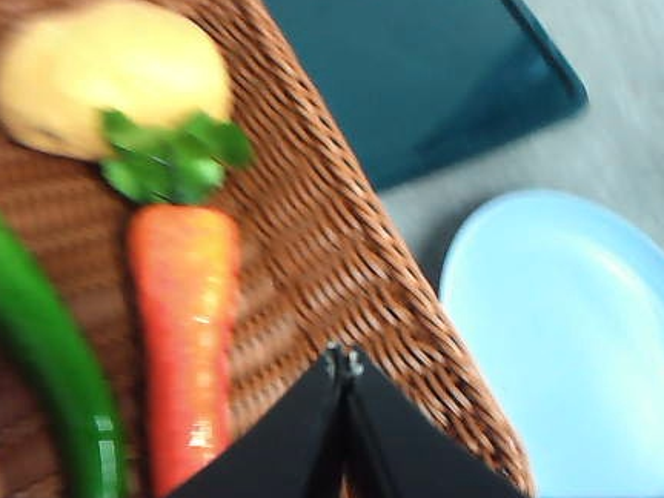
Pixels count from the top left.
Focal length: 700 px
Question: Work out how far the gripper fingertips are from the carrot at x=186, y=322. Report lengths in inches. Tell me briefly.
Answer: About 5.5 inches.

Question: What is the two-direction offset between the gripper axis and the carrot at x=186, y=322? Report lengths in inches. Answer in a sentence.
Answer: Move the gripper 2.3 inches left and 2.0 inches down.

